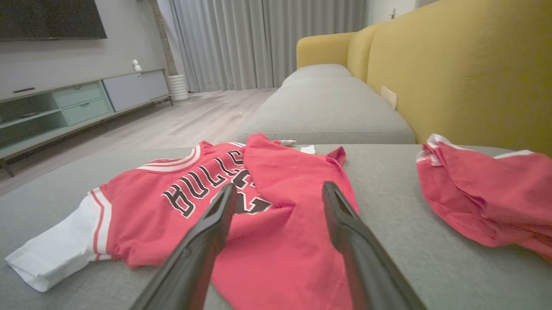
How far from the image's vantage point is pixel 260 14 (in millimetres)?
3189

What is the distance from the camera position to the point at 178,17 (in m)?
3.381

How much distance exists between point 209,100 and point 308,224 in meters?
3.222

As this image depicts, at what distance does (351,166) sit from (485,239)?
183mm

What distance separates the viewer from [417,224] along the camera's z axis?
0.735 ft

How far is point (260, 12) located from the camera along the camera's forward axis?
124.88 inches

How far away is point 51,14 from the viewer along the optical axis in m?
1.747

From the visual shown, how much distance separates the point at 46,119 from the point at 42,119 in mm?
24

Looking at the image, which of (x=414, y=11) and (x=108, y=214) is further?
(x=414, y=11)

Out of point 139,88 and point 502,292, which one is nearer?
point 502,292

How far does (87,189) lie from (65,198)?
1.30 inches

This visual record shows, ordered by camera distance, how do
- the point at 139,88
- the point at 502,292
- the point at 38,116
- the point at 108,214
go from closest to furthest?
the point at 502,292
the point at 108,214
the point at 38,116
the point at 139,88

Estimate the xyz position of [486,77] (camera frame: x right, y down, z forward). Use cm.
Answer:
(44.6, -20.2, 42.8)

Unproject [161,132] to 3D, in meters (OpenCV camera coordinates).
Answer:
(-1.035, -0.360, 1.914)

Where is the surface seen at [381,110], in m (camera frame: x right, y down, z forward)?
(0.351, -0.206, 0.704)

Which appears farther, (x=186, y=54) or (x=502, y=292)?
(x=186, y=54)

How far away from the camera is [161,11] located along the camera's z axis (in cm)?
309.6

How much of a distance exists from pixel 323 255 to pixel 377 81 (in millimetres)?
1234

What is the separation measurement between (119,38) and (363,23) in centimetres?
328.5

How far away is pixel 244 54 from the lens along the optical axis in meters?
3.493

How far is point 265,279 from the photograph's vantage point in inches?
7.17

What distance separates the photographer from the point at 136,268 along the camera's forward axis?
0.688ft

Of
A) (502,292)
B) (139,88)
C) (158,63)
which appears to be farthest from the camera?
(158,63)
